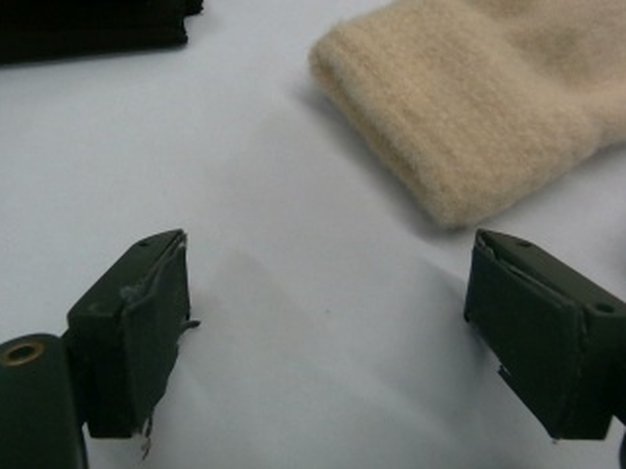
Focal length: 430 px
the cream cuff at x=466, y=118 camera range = 12.3 cm
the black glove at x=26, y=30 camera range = 15.6 cm
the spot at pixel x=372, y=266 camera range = 12.6 cm
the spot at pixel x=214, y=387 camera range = 10.7 cm
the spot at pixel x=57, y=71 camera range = 15.5 cm
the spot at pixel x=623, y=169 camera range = 14.8 cm
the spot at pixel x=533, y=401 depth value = 7.6 cm
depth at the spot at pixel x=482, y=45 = 13.0 cm
